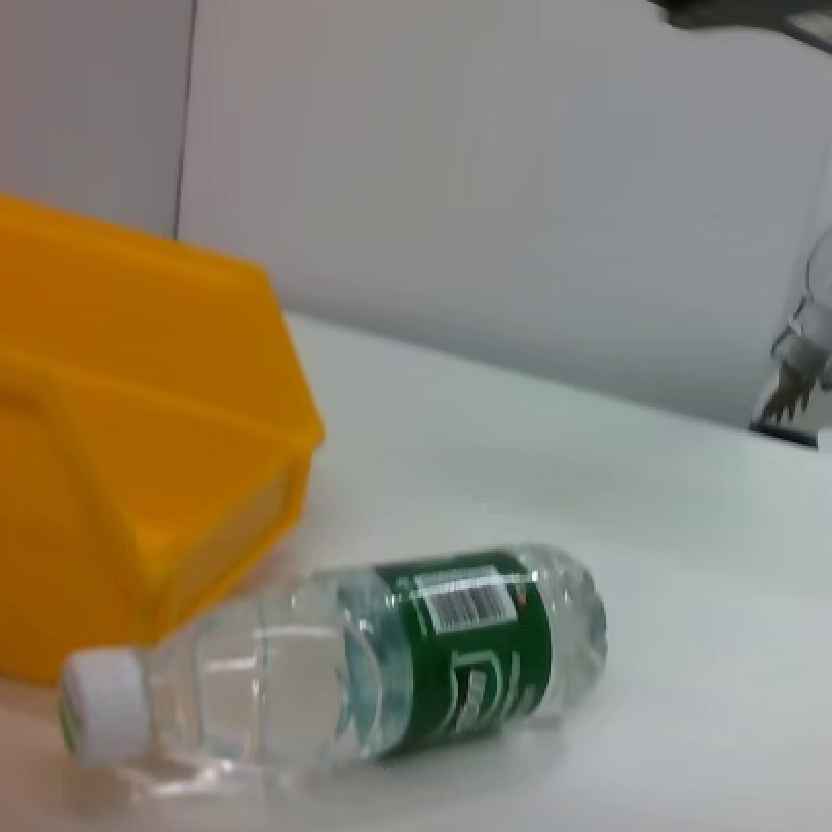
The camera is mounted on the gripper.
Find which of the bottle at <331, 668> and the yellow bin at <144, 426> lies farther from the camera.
The yellow bin

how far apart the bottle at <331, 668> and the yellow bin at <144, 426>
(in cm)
16.8 centimetres

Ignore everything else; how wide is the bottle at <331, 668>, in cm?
5.9 centimetres

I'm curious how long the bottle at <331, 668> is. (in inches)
7.1 inches

